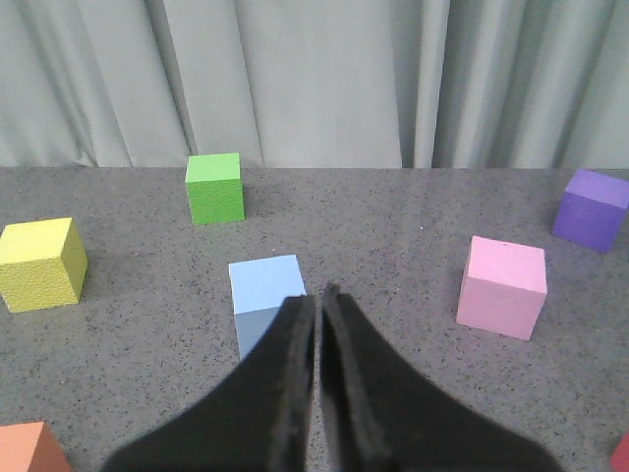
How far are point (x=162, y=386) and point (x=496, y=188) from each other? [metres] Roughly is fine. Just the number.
0.47
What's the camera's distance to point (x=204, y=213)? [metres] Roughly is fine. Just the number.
0.56
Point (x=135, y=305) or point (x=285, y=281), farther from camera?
point (x=135, y=305)
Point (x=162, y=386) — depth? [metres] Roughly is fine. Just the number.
0.39
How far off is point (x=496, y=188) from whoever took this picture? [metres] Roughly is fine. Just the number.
0.63
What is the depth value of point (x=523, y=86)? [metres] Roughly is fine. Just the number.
0.65
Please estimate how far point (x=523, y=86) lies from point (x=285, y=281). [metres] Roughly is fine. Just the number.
0.45
